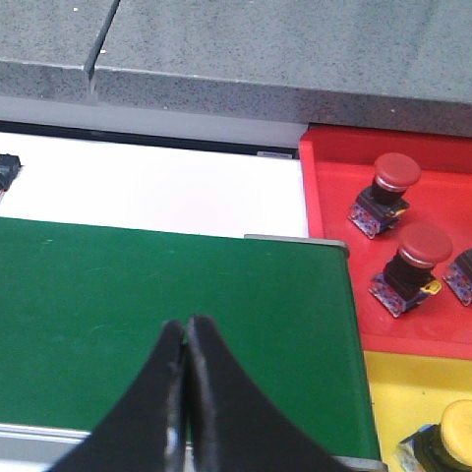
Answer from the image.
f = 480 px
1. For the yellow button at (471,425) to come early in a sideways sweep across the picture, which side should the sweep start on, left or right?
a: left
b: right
b
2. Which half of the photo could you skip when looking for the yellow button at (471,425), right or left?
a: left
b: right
a
